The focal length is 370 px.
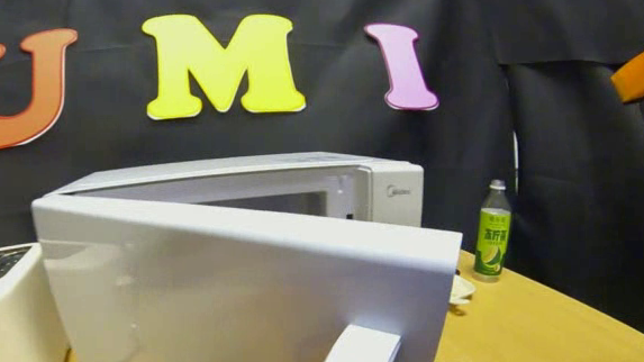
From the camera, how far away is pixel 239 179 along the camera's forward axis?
326mm

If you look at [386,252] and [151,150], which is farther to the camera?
[151,150]

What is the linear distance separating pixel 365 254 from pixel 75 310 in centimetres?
24.9

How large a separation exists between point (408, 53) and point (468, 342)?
788 millimetres

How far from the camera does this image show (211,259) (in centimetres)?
14.6

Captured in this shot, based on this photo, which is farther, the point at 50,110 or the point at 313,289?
the point at 50,110

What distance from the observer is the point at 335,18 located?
83.2cm

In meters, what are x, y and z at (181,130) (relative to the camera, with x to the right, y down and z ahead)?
(-0.270, -0.122, 0.670)

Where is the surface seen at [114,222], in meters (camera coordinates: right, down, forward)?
(-0.114, 0.022, 0.174)

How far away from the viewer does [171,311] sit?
0.532ft

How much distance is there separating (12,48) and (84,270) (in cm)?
65.2

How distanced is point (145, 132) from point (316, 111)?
0.371 m

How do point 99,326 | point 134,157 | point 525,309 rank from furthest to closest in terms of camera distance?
point 134,157 > point 525,309 > point 99,326

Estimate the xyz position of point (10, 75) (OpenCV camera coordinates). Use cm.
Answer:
(-57.1, -28.5, 48.0)

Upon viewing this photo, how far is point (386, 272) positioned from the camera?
11.8cm

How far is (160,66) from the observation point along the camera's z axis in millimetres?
643

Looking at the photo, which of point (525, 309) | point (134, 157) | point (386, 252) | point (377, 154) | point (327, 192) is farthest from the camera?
point (377, 154)

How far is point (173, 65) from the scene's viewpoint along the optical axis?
2.157 ft

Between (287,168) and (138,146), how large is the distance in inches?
16.42

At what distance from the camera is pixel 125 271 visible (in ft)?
0.575

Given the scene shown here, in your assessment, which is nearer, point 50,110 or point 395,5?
point 50,110

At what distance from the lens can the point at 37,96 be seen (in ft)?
1.686

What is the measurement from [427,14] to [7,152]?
109.4 centimetres
